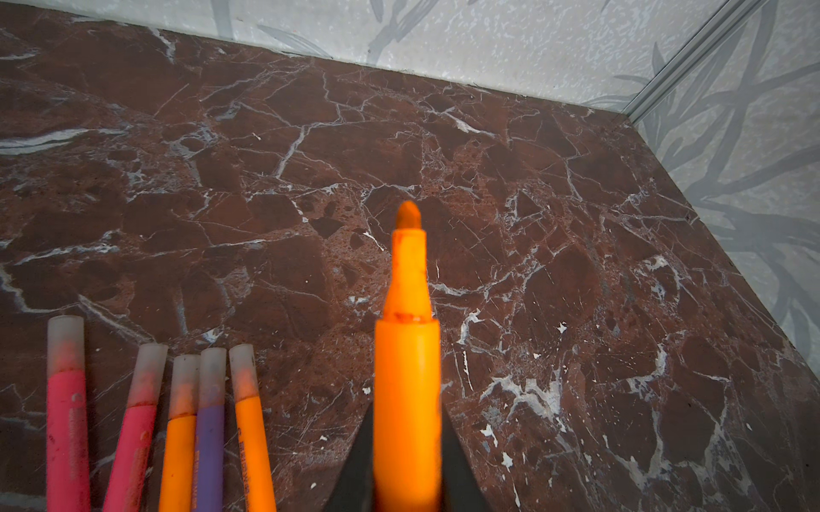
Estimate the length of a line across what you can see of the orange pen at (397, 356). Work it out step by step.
True size ≈ 1.4 cm
Edges: (374, 356), (440, 356)
Apparent size = 440 − 374 = 66 px
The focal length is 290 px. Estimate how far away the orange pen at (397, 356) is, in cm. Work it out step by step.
Distance = focal length × true size ÷ apparent size = 290 × 1.4 ÷ 66 = 6.2 cm
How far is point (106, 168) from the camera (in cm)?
25.1
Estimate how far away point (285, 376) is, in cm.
21.7
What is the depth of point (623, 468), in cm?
26.0
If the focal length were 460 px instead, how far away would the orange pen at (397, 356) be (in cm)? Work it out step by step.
Distance = focal length × true size ÷ apparent size = 460 × 1.4 ÷ 66 = 9.8 cm
